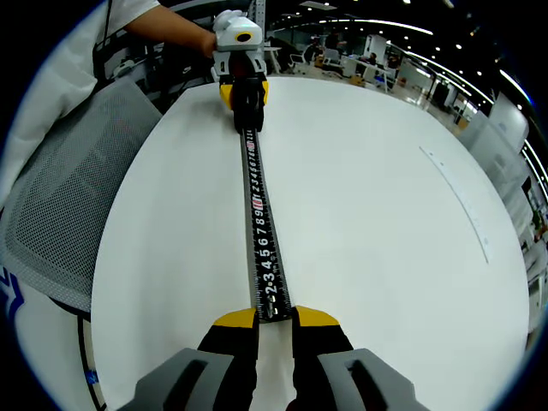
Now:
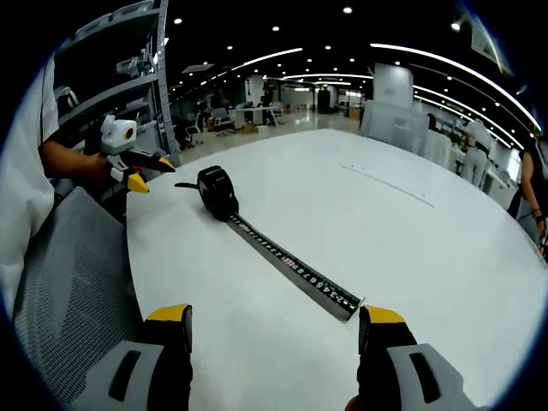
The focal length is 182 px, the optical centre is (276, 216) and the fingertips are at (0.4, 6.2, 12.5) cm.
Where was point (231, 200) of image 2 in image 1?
[257, 113]
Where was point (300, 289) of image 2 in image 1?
[246, 247]
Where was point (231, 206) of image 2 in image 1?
[254, 120]
